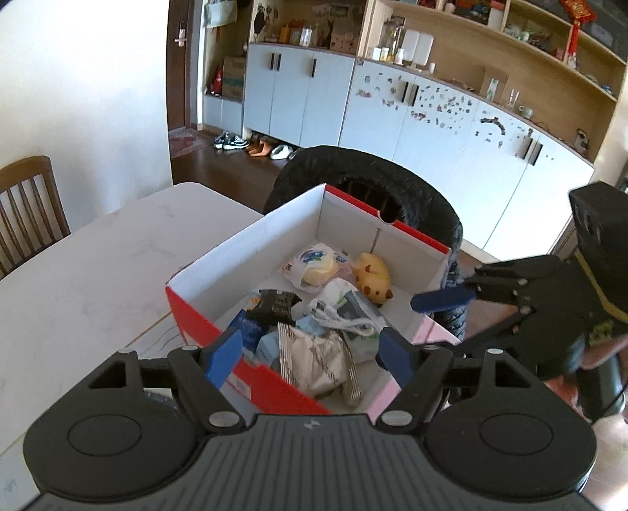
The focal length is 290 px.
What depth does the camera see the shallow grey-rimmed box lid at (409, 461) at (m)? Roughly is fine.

The camera can't see the shallow grey-rimmed box lid from here.

